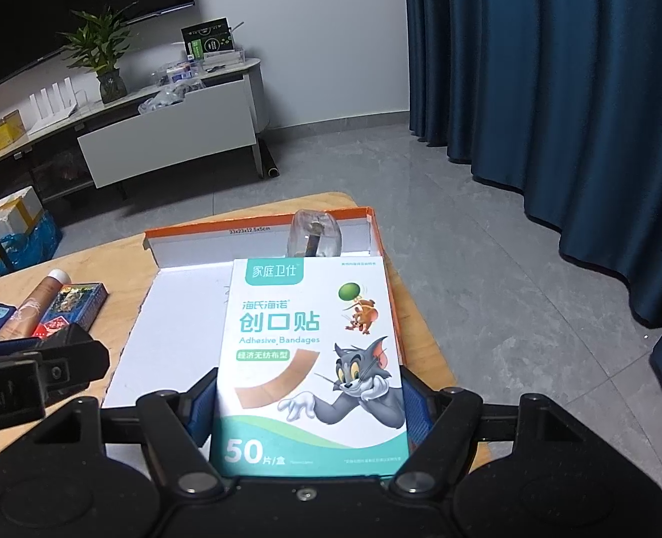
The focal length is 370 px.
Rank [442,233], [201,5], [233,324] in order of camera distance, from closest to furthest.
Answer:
[233,324], [442,233], [201,5]

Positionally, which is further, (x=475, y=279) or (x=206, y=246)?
(x=475, y=279)

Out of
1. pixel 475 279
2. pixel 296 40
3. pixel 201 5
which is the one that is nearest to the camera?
pixel 475 279

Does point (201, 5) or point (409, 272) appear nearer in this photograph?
point (409, 272)

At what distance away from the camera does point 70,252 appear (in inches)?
45.60

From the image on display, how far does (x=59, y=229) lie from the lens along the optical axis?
1.246 metres

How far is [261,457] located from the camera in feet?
0.335

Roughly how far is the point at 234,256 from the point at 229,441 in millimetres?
272

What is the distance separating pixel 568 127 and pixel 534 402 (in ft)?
3.486

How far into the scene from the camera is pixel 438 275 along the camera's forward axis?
3.008ft

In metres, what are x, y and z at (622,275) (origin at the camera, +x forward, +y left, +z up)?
(0.855, -0.862, -0.006)

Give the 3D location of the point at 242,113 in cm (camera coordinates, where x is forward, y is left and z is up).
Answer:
(113.9, 28.6, 51.8)

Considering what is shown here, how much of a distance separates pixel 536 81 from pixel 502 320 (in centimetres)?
74.4

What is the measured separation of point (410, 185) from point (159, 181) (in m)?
1.065

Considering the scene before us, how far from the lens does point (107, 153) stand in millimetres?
1060

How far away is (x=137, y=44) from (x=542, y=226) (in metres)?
1.720

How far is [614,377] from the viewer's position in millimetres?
621

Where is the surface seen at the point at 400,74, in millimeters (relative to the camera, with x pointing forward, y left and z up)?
(1620, -347, 944)

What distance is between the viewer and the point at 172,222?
1.224 metres

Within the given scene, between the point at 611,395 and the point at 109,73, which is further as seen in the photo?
the point at 109,73

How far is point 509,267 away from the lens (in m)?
0.920

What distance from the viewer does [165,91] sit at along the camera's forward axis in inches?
42.09

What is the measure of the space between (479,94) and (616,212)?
0.637 metres
